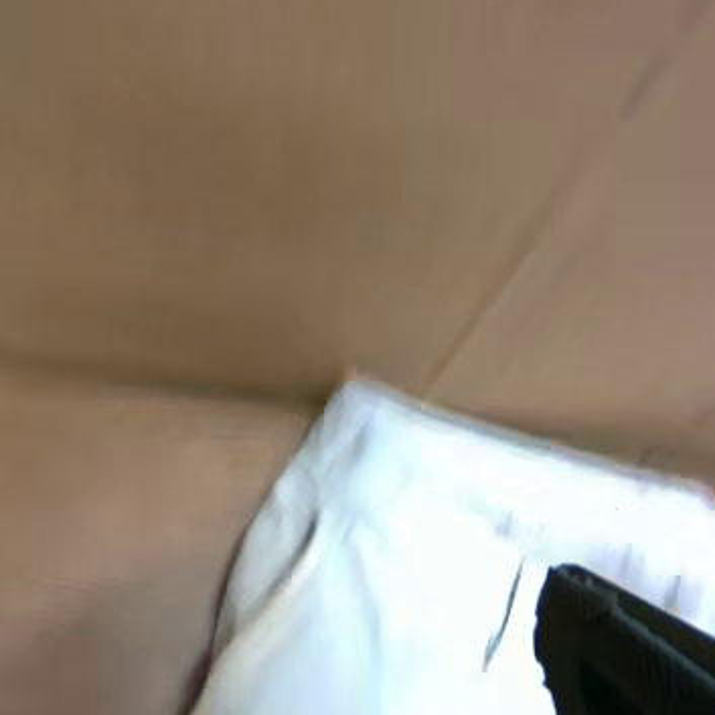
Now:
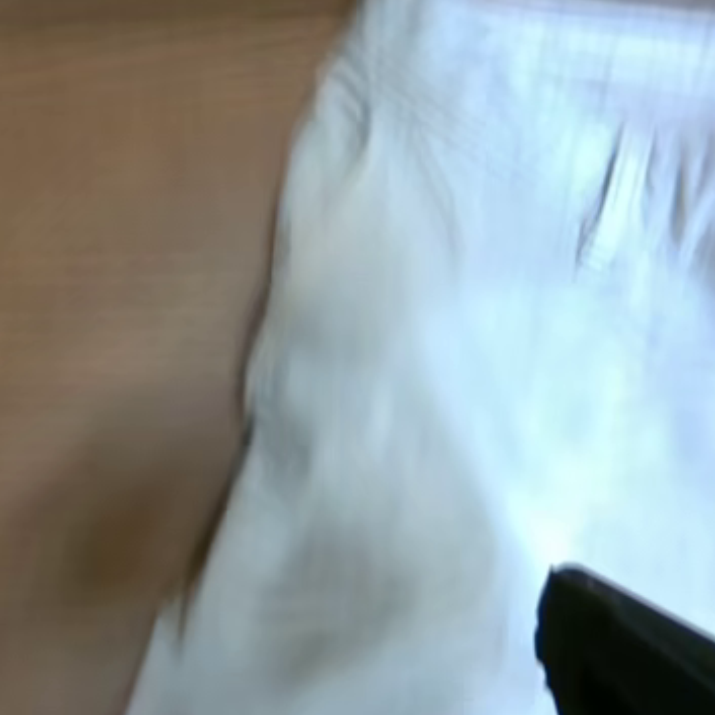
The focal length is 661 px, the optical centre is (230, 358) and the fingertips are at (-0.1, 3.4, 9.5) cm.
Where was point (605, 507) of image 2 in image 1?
out of view
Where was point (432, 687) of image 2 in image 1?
out of view
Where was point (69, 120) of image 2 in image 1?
[63, 457]
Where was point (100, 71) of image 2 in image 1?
[98, 421]
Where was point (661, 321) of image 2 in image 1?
out of view
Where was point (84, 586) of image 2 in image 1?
out of view
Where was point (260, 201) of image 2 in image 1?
[215, 562]
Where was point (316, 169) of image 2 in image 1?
[269, 547]
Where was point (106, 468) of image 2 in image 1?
out of view
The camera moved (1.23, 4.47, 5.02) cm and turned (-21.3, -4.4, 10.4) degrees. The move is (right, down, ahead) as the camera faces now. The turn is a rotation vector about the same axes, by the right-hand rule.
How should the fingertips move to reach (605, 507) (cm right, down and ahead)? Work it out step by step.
In image 1: out of view, so can't triangulate
Depth by eye: about 24.6 cm
Right of the camera: about 14.1 cm
Down from the camera: about 5.6 cm
Offset = (right, down, depth) - fingertips = (14.1, 5.6, 24.6) - (-0.1, 3.4, 9.5) = (14.2, 2.2, 15.1) cm
If I closed now, would that point be between the fingertips? no
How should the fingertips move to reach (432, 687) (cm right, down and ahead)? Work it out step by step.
In image 1: out of view, so can't triangulate
Depth by eye: about 23.7 cm
Right of the camera = (x - centre x) * depth / focal length = (432 - 230) * 23.7 / 661 = 7.2 cm
Down from the camera = (y - centre y) * depth / focal length = (687 - 358) * 23.7 / 661 = 11.8 cm
Offset = (right, down, depth) - fingertips = (7.2, 11.8, 23.7) - (-0.1, 3.4, 9.5) = (7.3, 8.4, 14.2) cm
If I closed now, would that point be between the fingertips? no
